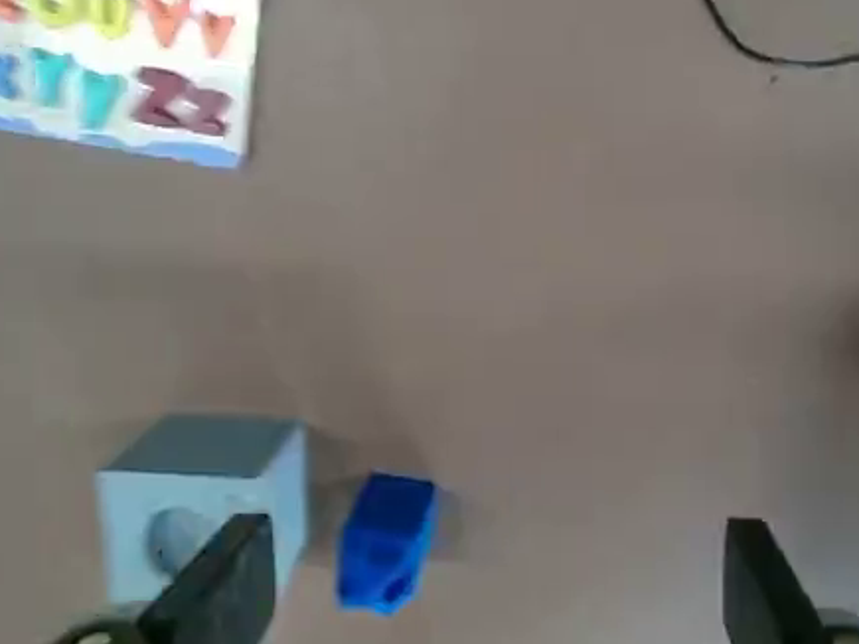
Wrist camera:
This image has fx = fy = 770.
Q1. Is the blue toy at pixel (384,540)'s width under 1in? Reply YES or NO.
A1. NO

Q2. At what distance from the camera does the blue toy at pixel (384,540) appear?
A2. Estimated at 17.5in.

